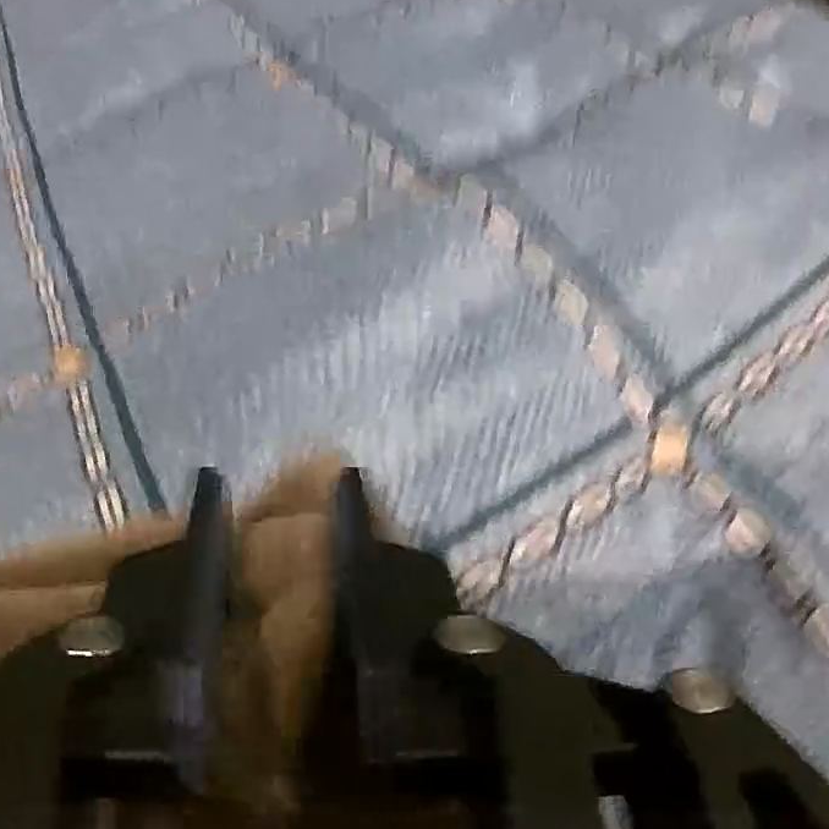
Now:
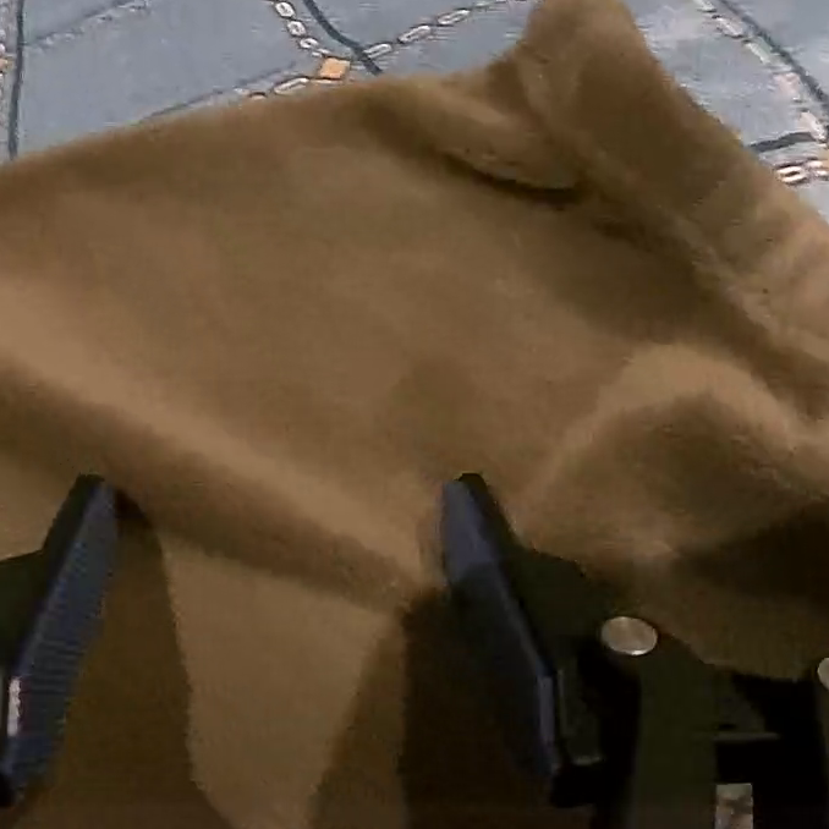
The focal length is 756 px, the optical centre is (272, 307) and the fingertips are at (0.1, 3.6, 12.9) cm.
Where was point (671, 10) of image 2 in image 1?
[463, 251]
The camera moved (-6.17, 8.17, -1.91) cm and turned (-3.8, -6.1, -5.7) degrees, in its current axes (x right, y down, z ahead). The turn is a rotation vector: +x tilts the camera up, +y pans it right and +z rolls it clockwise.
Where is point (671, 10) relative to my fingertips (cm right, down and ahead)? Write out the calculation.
Match in image 1: (463, 251)
Lens distortion: too large to triangulate
Estimated depth ≈ 23.3 cm
Right of the camera ≈ 14.6 cm
Down from the camera ≈ -10.9 cm
Offset = (right, down, depth) − fingertips = (14.6, -10.9, 23.3) − (0.1, 3.6, 12.9) = (14.5, -14.5, 10.4) cm
Between the fingers? no
